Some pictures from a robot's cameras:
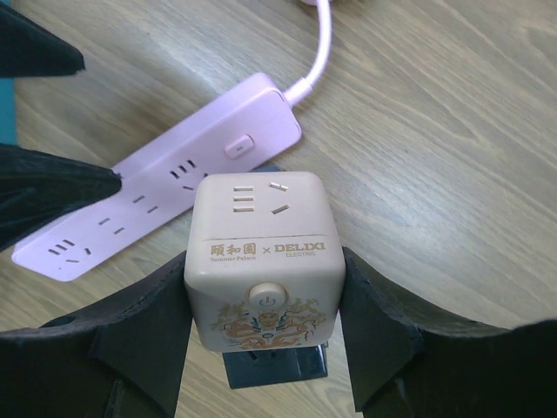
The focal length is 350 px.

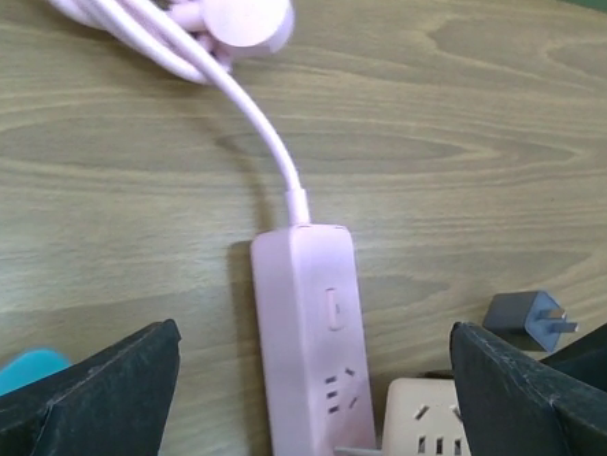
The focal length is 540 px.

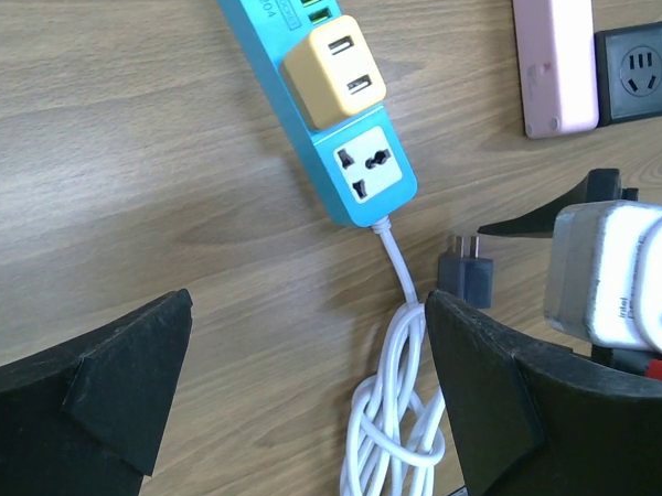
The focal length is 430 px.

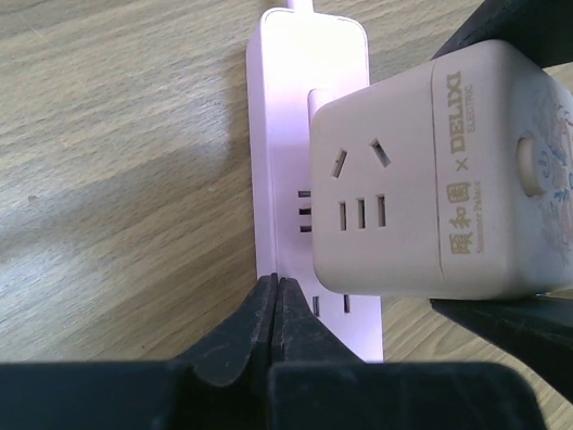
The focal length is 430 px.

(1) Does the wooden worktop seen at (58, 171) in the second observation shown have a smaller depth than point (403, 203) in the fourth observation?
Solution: No.
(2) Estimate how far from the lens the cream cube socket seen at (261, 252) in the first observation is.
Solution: 4.6 in.
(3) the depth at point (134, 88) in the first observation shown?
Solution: 9.6 in.
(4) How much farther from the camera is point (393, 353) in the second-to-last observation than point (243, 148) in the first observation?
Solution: 2.0 in.
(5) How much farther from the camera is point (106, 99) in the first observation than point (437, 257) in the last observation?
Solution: 5.9 in.
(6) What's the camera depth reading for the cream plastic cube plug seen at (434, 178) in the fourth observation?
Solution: 3.8 in.
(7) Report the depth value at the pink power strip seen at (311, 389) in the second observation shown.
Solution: 8.6 in.
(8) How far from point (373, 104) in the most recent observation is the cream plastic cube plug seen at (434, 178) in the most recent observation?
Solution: 1.0 in.
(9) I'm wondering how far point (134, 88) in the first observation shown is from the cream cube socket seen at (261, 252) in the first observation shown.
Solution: 7.5 in.
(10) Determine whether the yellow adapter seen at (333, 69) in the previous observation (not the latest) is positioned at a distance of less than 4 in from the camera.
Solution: No.
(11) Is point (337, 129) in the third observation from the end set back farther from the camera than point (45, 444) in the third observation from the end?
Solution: Yes.
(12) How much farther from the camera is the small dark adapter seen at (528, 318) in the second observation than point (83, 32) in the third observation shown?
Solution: 2.9 in.
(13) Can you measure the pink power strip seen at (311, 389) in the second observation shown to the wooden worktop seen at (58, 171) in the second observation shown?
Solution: 5.4 in.
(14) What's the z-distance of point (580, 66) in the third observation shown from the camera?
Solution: 10.9 in.
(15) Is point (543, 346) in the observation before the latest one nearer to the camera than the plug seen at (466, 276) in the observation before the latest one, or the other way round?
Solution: Point (543, 346) in the observation before the latest one.
